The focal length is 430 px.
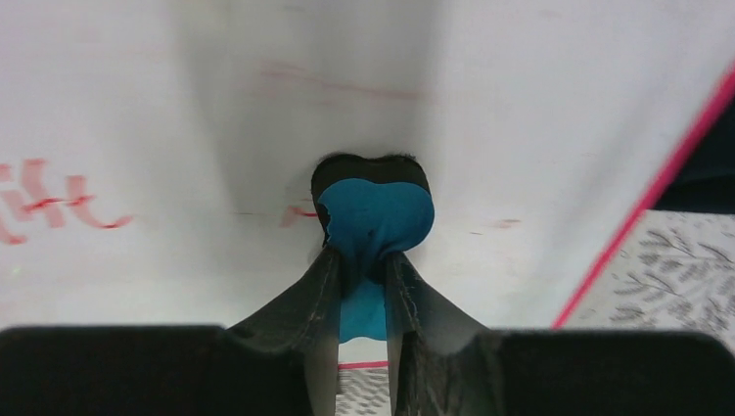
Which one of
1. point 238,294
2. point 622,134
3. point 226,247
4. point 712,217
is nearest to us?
point 622,134

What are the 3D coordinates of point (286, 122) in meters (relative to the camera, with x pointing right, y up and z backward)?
(-0.024, 0.025, -0.124)

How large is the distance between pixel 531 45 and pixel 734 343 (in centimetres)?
32.8

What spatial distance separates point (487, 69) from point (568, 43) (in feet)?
0.073

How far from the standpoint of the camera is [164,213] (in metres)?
0.147

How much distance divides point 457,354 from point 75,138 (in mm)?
130

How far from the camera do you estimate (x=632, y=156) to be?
0.143m

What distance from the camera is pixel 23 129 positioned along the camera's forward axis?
0.121 metres

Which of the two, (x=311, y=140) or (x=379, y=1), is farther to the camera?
(x=311, y=140)

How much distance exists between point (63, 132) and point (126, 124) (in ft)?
0.063

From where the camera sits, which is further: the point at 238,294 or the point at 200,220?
the point at 238,294

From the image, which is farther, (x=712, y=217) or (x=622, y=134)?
(x=712, y=217)

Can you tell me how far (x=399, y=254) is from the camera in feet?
0.429

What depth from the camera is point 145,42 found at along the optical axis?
0.346ft

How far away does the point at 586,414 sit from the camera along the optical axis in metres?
0.029

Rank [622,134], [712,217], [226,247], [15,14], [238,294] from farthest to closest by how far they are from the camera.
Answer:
[712,217]
[238,294]
[226,247]
[622,134]
[15,14]

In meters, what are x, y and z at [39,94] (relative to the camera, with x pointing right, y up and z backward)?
(-0.089, 0.031, -0.113)

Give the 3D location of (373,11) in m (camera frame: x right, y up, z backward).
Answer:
(0.001, 0.048, -0.104)

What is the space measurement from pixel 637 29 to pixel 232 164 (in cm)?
12.3

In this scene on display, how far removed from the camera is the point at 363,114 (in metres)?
0.123

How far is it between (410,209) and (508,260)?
70mm

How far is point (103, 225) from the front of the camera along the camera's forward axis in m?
0.150

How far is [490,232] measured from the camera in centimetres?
16.2
